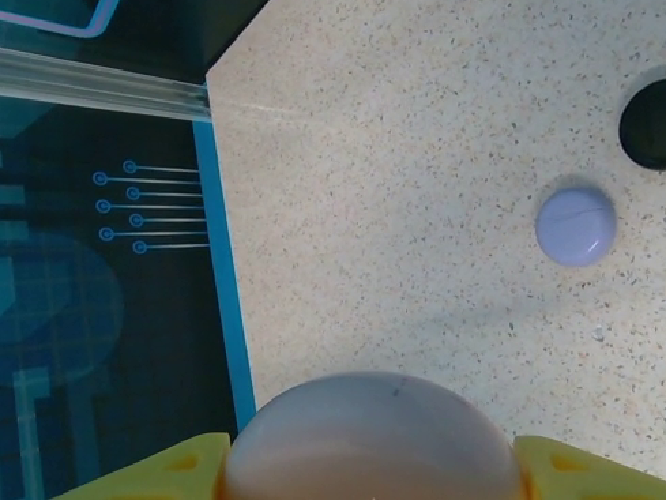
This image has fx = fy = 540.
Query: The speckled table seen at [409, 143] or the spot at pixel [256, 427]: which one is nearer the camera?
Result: the spot at pixel [256, 427]
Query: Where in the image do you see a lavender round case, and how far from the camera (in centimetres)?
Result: [575, 224], 31.6 cm
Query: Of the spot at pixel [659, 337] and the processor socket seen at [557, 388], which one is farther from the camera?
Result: processor socket not visible
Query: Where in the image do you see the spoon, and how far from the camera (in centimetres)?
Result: spoon not visible
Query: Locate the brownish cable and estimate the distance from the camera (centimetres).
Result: not in view
